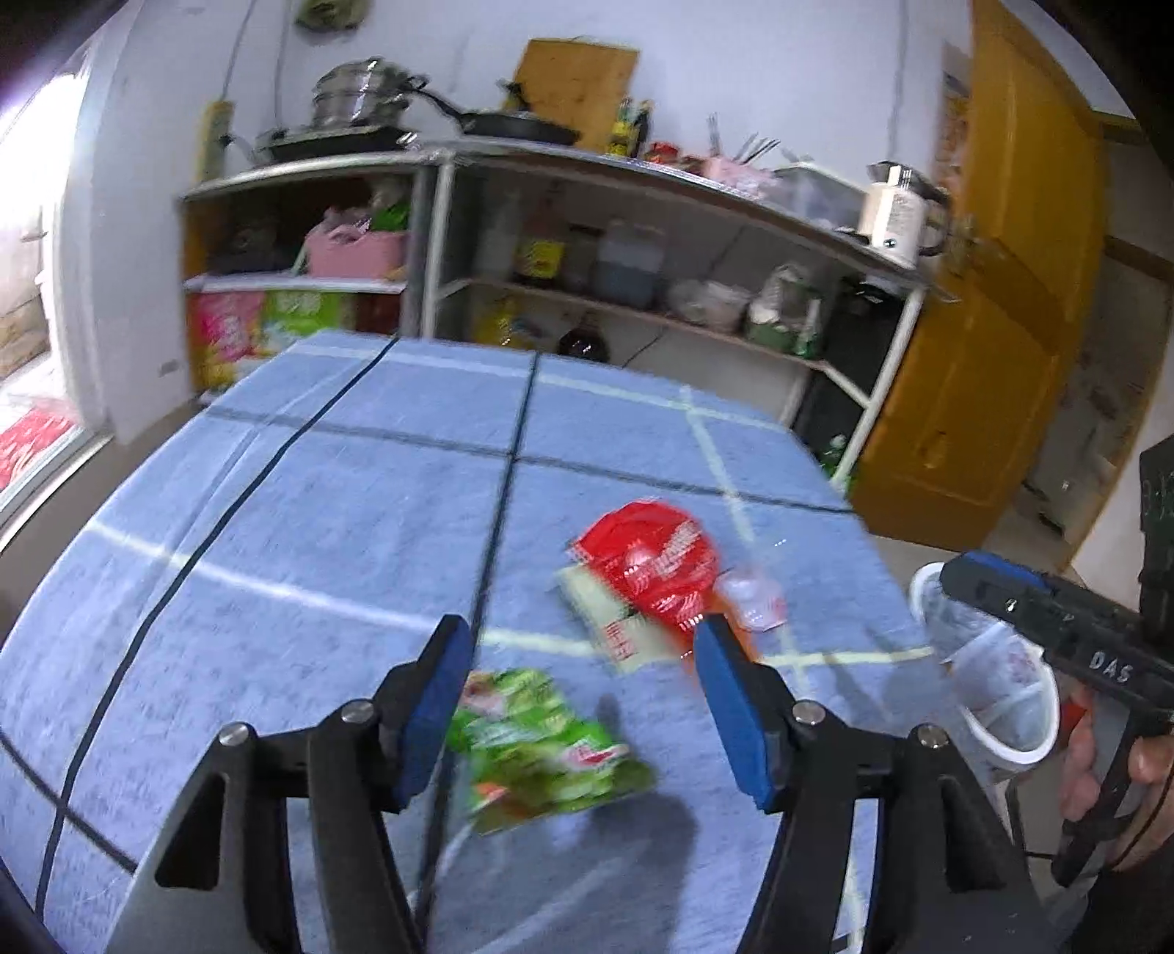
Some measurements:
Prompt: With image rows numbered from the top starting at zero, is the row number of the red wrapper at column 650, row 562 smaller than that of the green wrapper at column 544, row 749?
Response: Yes

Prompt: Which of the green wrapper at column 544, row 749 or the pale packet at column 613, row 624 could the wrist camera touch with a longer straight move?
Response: The pale packet

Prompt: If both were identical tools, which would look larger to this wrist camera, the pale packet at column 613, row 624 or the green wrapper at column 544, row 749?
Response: The green wrapper

